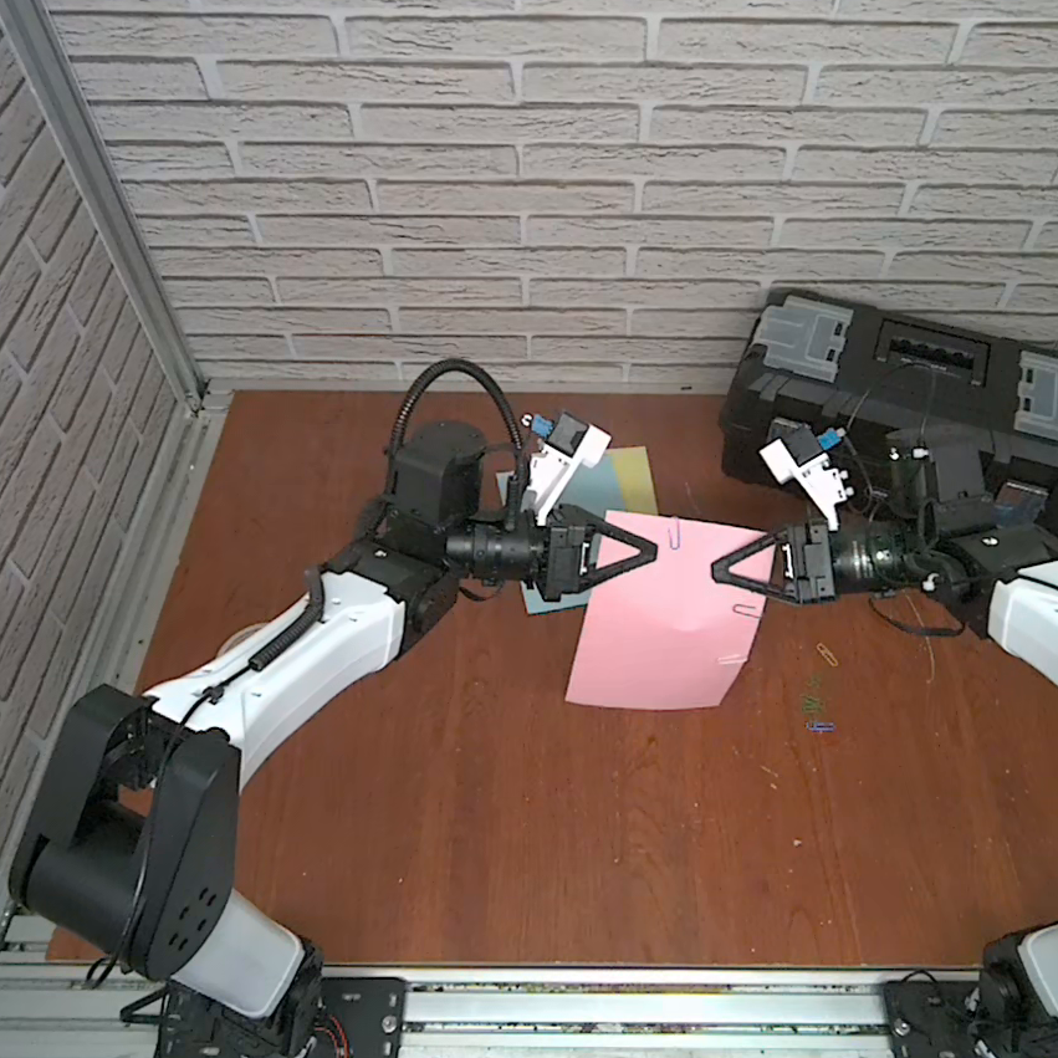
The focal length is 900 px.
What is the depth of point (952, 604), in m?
0.633
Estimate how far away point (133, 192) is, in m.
1.039
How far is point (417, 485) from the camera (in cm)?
65.4
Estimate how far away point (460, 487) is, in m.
0.671
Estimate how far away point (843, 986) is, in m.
0.787
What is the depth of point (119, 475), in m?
1.102
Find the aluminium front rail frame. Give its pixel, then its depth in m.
(796, 1032), 0.768 m
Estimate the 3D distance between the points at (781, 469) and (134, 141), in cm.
78.6
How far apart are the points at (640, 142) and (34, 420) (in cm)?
70.0
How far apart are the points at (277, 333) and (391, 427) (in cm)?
63.8
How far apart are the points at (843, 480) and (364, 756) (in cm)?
54.2
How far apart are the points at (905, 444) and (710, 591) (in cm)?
20.0
